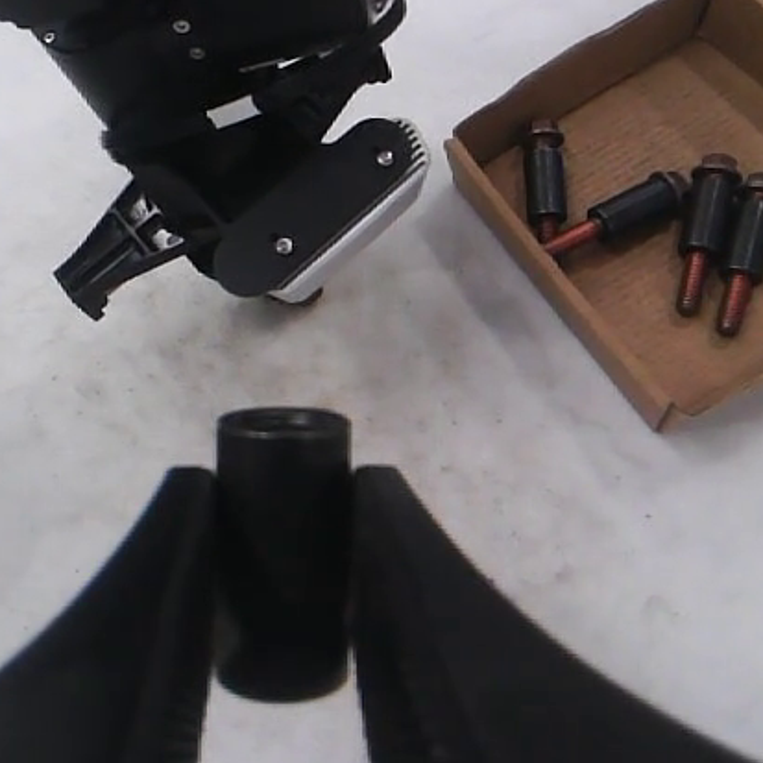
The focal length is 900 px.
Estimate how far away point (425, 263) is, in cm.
43.3
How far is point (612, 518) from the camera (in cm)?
37.4
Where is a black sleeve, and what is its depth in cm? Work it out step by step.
Position in the image: (283, 571)
Endpoints: (284, 407), (284, 702)
Size in the image = 702 − 407 = 295 px
True size ≈ 3.5 cm
Distance from the camera = focal length × true size ÷ size in the image = 900 × 3.5 ÷ 295 = 10.7 cm
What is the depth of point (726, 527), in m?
0.364
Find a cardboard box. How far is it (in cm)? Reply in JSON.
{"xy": [558, 305], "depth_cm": 39.7}
